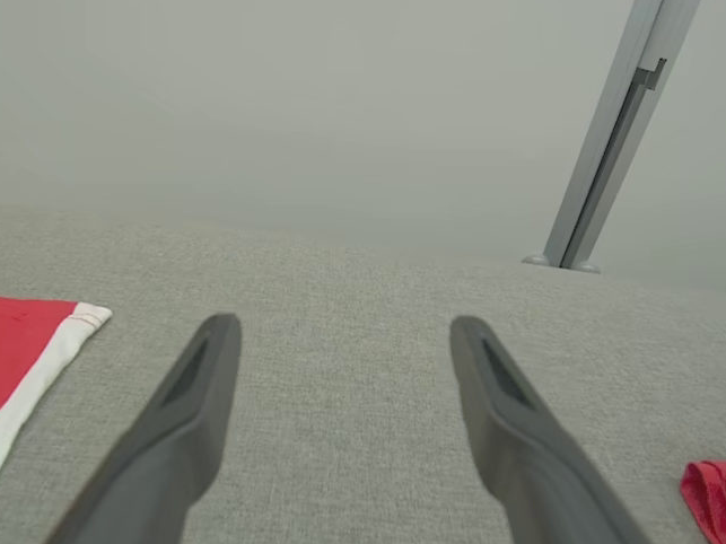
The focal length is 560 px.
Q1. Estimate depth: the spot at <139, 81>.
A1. about 646 mm

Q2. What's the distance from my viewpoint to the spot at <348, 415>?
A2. about 247 mm

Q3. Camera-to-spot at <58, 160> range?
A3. about 697 mm

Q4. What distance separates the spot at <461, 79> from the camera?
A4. about 634 mm

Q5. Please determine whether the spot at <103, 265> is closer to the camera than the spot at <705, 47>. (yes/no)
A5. yes

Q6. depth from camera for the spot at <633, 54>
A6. about 622 mm

